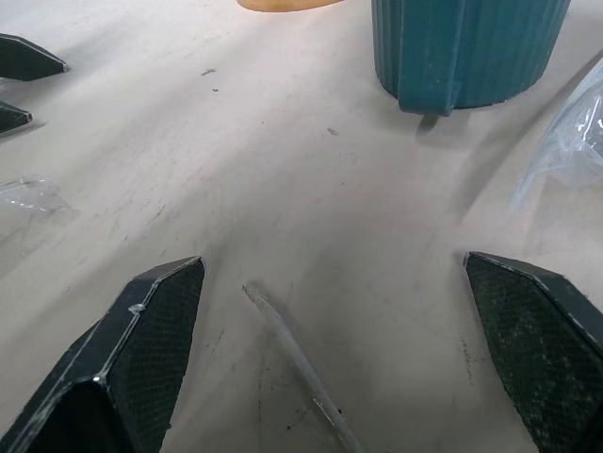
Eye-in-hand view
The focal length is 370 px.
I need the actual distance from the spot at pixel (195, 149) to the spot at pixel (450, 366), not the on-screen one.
12.4cm
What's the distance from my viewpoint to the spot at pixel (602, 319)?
6.4cm
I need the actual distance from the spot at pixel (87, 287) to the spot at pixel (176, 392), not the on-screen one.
6.1cm
